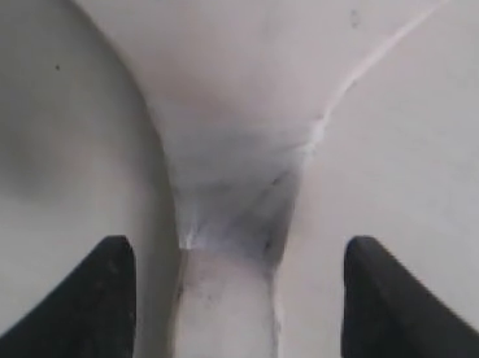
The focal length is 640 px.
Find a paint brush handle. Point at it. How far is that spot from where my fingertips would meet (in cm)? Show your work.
Where the fingertips would meet: pixel (234, 275), depth ≈ 12.0 cm
Paint brush handle: pixel (226, 341), depth ≈ 14.0 cm
Ahead = object depth − fingertip depth = 14.0 − 12.0 = 2.0 cm
Right of the fingertips ≈ -0.2 cm
Down from the fingertips ≈ 1.9 cm
Distance = √(ahead² + right² + down²) = √(2.0² + (-0.2)² + 1.9²) = 2.8 cm
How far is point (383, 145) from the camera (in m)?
0.140
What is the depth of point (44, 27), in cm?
14.0
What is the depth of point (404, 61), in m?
0.136
